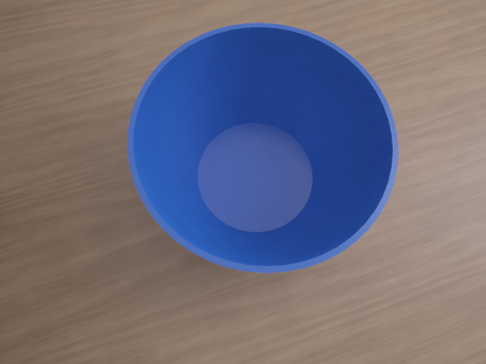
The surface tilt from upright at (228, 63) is 16°.
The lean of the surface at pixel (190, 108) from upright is 27°.
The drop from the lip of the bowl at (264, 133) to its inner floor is 10.9 centimetres.
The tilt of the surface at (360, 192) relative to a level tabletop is 72°.
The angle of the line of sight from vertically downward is 17°.
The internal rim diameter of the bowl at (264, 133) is 21.8 centimetres.
